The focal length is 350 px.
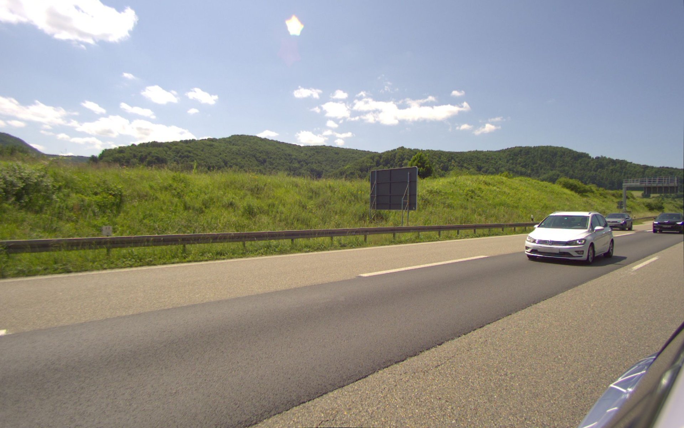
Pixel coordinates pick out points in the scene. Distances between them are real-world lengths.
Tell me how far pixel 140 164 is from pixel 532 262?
1682 cm

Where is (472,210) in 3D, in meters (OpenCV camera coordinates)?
(11.37, 0.05, 29.79)

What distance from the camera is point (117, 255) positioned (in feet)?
31.7

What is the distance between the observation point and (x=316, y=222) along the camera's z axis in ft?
61.8

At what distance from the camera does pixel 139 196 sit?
1452 centimetres

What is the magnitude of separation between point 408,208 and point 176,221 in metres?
12.3

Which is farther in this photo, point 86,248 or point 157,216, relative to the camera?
point 157,216

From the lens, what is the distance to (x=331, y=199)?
21229 millimetres

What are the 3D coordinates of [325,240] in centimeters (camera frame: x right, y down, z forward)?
(-48, 120, 1431)

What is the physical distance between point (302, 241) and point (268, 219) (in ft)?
11.4

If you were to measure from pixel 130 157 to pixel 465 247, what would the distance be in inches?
603

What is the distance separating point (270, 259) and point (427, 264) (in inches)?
185

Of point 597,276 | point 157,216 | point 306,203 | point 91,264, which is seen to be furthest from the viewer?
point 306,203

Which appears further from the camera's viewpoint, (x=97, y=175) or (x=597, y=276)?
(x=97, y=175)

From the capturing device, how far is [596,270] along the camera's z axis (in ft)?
29.3

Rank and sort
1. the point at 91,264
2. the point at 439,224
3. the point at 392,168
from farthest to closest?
the point at 439,224
the point at 392,168
the point at 91,264

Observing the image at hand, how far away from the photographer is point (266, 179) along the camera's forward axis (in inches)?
818

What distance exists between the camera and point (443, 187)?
32442mm

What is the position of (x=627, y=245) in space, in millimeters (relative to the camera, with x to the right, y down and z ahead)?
(13257, 1546, 16164)

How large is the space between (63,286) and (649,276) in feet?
41.9

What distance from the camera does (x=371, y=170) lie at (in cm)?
2252

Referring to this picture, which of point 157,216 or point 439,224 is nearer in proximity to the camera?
point 157,216

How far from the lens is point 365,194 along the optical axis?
944 inches
